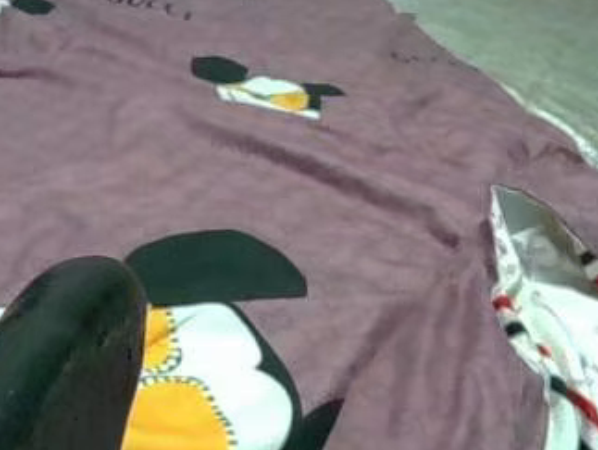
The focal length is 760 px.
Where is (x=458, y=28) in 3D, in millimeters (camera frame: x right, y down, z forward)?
(222, -273, 1053)

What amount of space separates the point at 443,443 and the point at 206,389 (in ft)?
0.436

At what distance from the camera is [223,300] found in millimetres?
429

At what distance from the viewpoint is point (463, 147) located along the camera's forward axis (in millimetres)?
640

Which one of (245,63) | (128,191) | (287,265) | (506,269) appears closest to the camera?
(506,269)

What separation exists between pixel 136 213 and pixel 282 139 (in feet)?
0.468

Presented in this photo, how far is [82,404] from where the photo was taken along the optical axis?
0.079 m

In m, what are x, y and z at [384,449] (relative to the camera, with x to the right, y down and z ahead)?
(0.031, 0.082, 0.272)

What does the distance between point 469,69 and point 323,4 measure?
8.66 inches

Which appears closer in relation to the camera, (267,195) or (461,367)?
(461,367)

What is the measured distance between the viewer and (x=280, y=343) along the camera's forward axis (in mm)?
395

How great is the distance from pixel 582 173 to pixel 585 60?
0.447 m

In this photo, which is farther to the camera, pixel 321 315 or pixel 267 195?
pixel 267 195

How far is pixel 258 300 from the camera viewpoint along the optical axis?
1.365ft

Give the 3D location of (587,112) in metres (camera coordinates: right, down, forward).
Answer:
(0.326, -0.127, 0.842)

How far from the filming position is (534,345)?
35.4 cm

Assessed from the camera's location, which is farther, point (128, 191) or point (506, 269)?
point (128, 191)

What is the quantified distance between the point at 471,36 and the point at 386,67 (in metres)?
0.283

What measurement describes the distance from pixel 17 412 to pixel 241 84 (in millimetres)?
658

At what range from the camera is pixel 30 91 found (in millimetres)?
636

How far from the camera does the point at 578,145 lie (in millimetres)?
709

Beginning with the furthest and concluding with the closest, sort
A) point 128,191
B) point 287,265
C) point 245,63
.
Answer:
point 245,63, point 128,191, point 287,265

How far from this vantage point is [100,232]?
48.1cm
